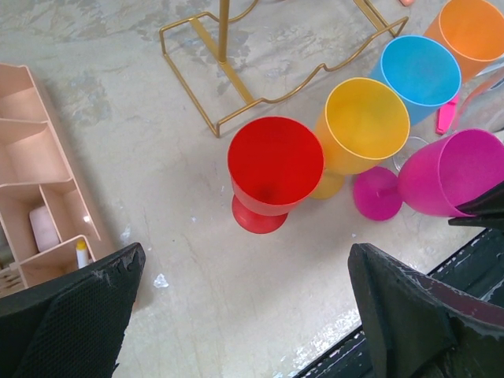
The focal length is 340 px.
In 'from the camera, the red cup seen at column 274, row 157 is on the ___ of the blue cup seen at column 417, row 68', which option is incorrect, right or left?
right
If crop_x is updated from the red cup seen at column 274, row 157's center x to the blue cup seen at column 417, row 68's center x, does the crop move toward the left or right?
right
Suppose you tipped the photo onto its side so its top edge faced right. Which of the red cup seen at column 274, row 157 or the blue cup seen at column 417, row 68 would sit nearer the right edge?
the blue cup
